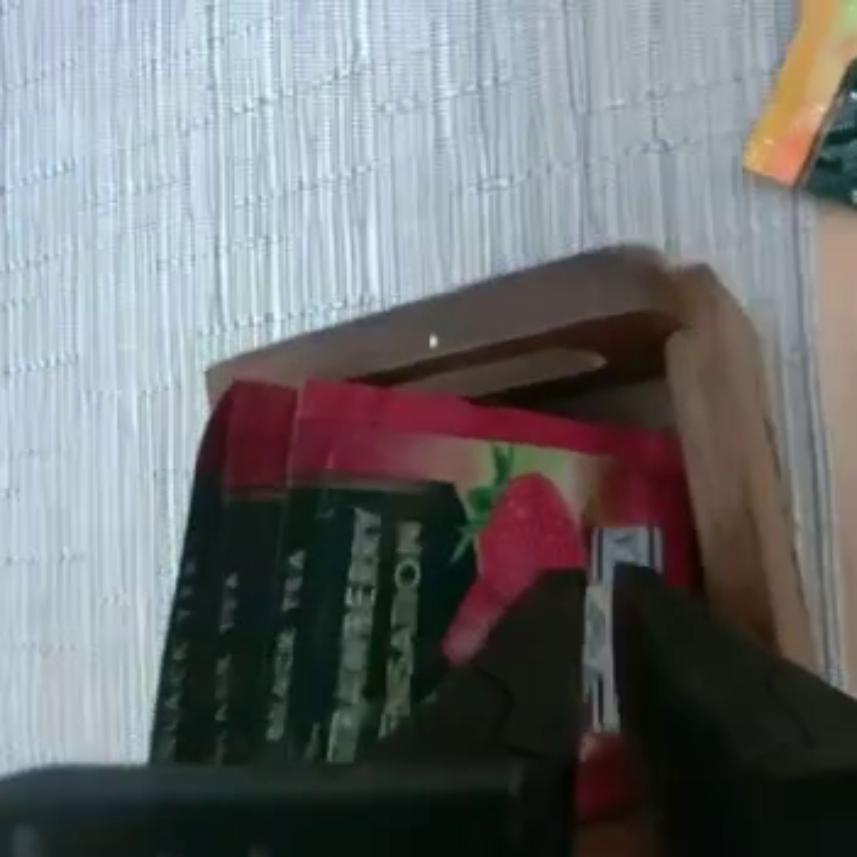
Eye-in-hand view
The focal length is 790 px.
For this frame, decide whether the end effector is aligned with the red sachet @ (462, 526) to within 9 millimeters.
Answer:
no
